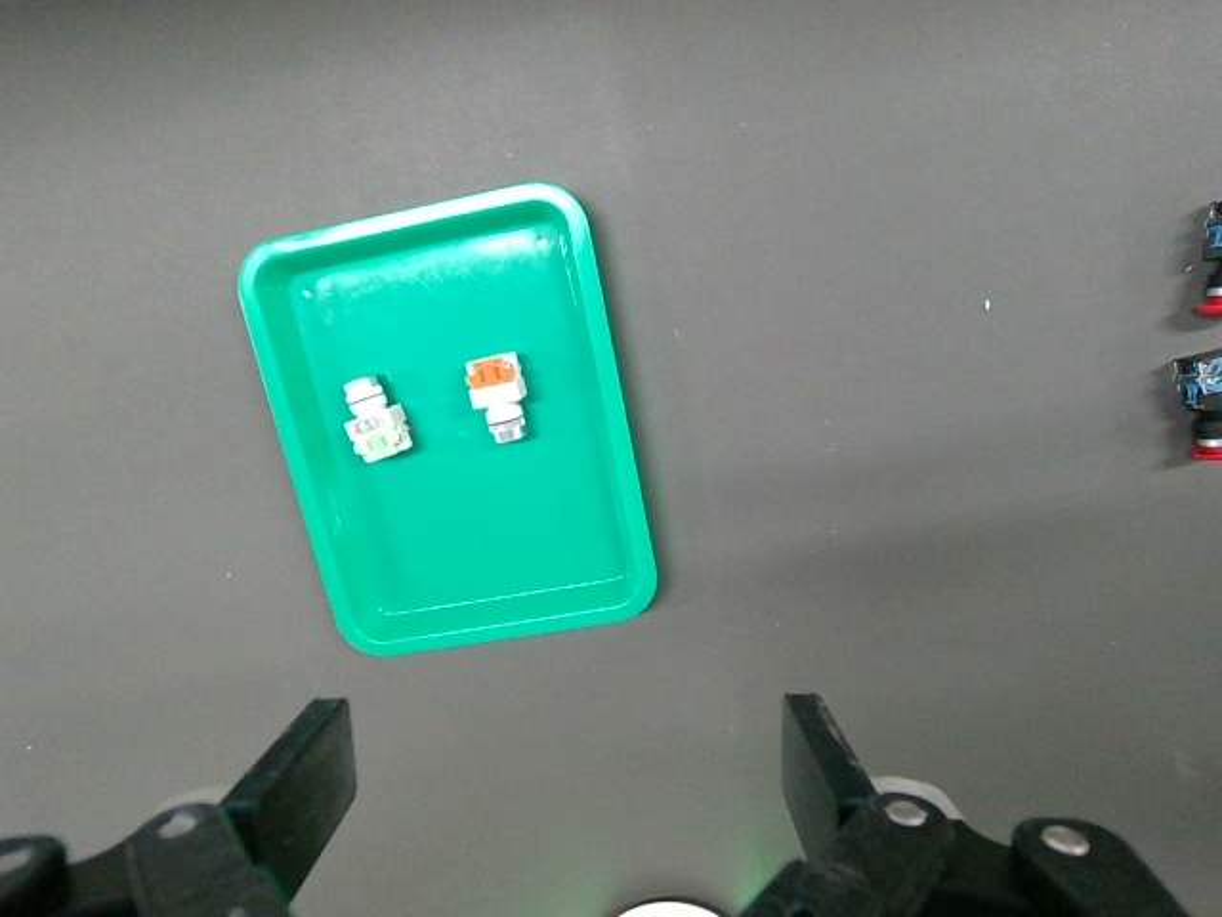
**Question:** Width of the green tray at x=464, y=539 greater than 0.1 m? Write 1 for yes and 0 for no.
**Answer:** 1

**Question:** For this image, determine the depth of the green tray at x=464, y=539. Reply in plain English.
**Answer:** Estimated at 0.607 m.

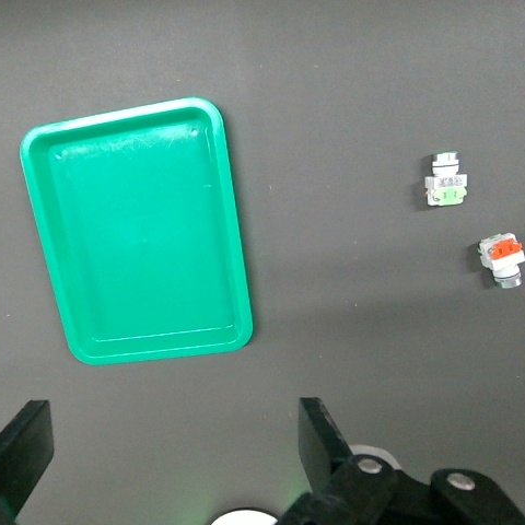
**Question:** For this image, determine the depth of the green tray at x=130, y=190. Reply in plain English.
**Answer:** Estimated at 0.570 m.

